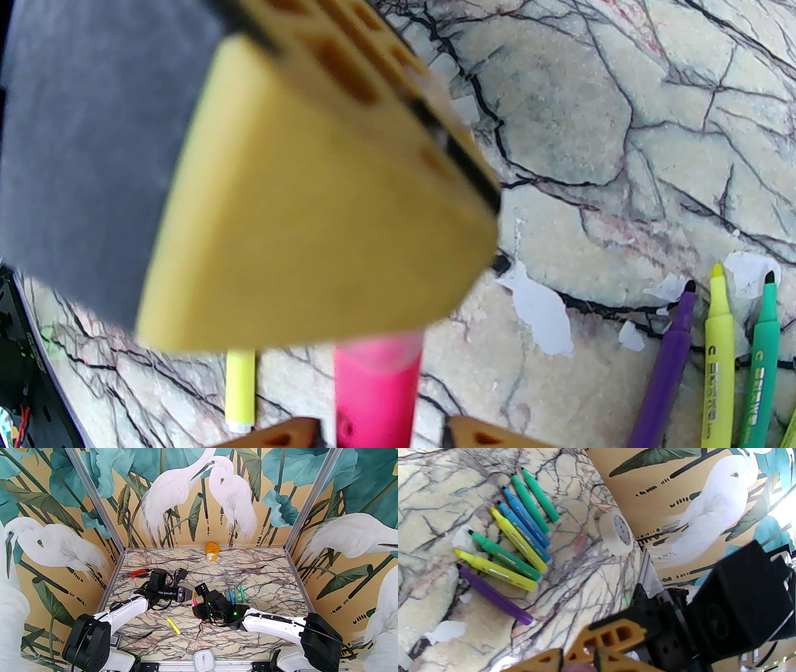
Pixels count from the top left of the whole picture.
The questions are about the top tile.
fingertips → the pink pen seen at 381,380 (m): 0.016
